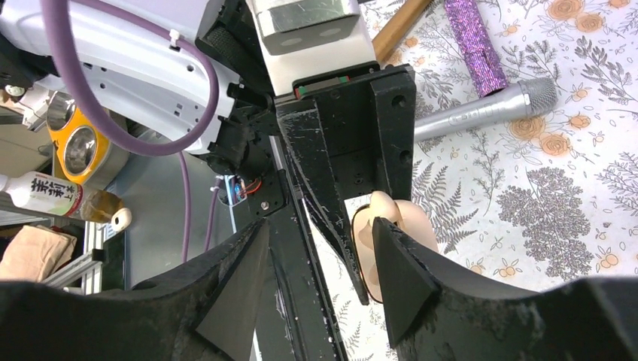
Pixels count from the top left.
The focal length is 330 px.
Along the camera's viewing axis, the spot at (456, 276) is 0.079 meters out.
The spot at (207, 205) is at a depth of 0.645 meters.
Between the spot at (277, 219) and the spot at (238, 62), the lens is nearest to the spot at (238, 62).
Looking at the spot at (417, 81) and the spot at (267, 131), the camera sits closer to the spot at (267, 131).
In this image, the depth of the spot at (414, 36) is roughly 0.543 meters.
As the crow flies, the spot at (267, 131) to the spot at (207, 205) is 0.374 meters.
